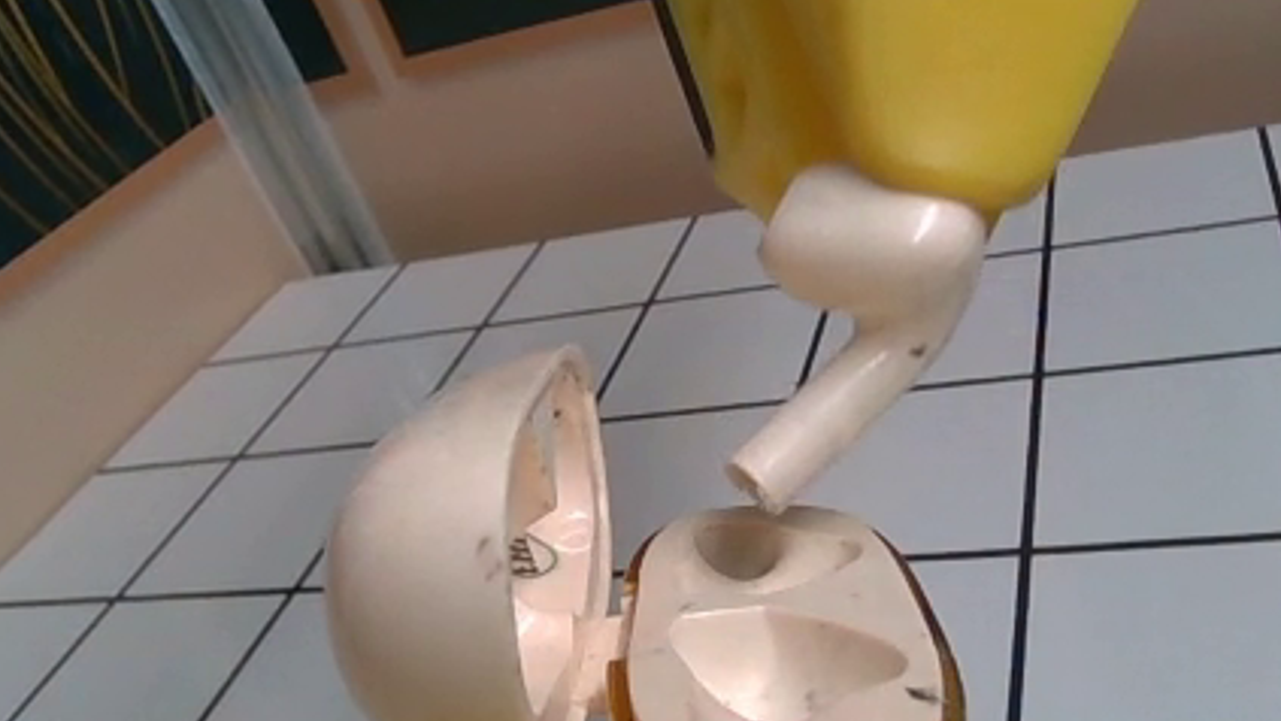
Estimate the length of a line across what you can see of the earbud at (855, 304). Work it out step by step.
Physical size ≈ 2.5 cm
Edges: (798, 494), (891, 190)
Apparent size = sqrt((891 - 798)^2 + (494 - 190)^2) = 318 px
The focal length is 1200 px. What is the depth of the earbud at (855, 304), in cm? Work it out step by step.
Depth = focal length * physical size / apparent size = 1200 * 2.5 / 318 = 9.4 cm
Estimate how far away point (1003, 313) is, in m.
0.511
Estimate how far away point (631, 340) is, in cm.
58.7
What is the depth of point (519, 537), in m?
0.086
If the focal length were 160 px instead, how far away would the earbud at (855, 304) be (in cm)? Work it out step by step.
Depth = focal length * physical size / apparent size = 160 * 2.5 / 318 = 1.3 cm
